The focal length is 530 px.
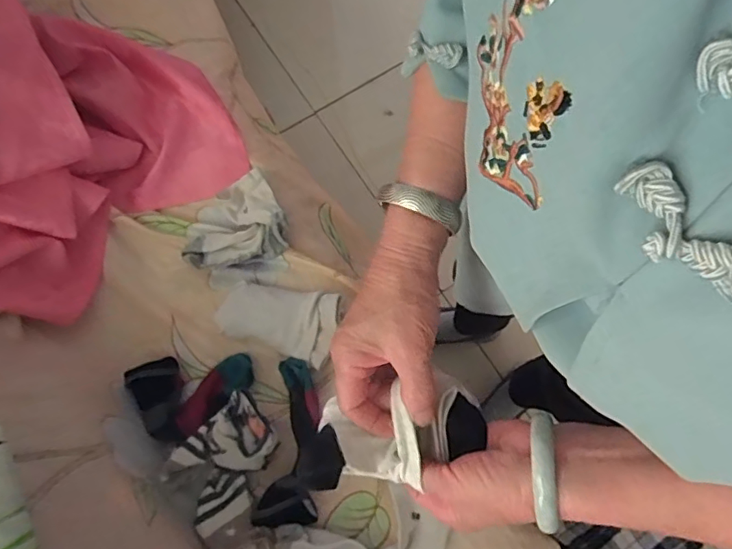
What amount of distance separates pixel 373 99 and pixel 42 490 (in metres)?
1.156

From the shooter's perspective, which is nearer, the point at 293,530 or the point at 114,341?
the point at 293,530

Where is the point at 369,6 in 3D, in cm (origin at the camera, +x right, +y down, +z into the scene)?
(1.1, -80.2, 158.5)

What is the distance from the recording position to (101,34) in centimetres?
75.2

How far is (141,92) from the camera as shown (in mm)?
760

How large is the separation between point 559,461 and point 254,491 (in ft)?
1.420

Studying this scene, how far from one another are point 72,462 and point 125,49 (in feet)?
1.844

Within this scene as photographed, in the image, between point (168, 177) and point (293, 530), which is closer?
point (293, 530)

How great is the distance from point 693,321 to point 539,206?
0.076 meters

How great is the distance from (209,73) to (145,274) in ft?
1.108

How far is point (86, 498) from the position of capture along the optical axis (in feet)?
1.691

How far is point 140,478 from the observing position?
0.589 meters

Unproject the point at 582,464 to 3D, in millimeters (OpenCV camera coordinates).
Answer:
(130, 114, 318)

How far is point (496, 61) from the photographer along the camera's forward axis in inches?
9.11

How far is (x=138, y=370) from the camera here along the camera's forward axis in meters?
0.656

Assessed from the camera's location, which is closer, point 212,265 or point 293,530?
point 293,530

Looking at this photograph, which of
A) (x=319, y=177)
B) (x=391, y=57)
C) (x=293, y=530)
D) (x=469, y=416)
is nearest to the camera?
(x=469, y=416)

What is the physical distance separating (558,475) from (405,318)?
13.1 centimetres

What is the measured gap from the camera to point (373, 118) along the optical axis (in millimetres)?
1373

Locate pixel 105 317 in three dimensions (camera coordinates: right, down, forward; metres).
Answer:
(-0.339, 0.056, 0.687)

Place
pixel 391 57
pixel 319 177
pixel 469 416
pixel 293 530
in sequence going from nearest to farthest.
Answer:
pixel 469 416, pixel 293 530, pixel 319 177, pixel 391 57

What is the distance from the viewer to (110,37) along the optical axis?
29.88 inches

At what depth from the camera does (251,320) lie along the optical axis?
0.680 metres
